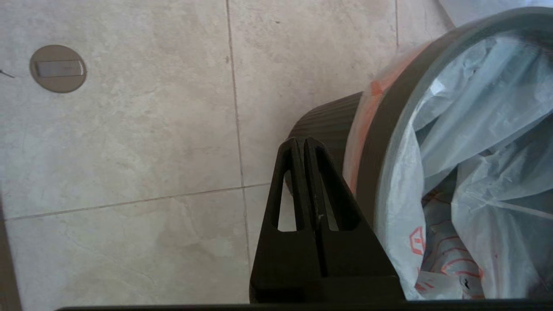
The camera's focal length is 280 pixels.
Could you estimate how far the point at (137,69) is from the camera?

38.9 centimetres or so.

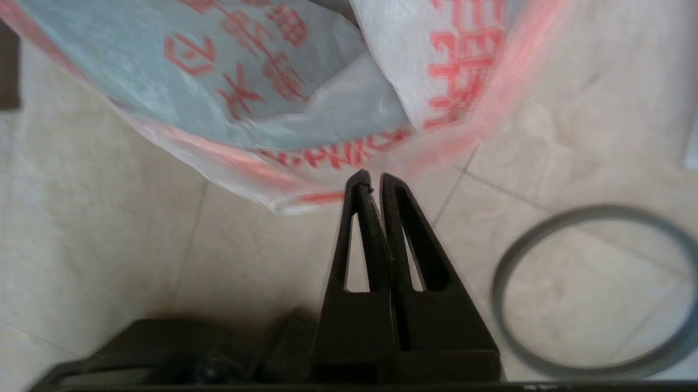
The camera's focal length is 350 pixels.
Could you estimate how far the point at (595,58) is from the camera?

37.3 centimetres or so.

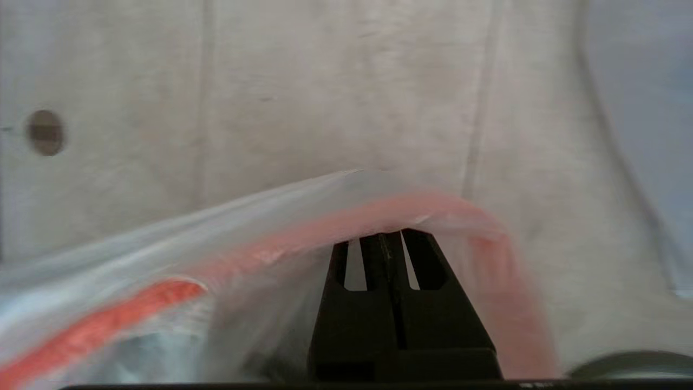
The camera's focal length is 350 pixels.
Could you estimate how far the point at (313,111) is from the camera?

38.5 centimetres or so.

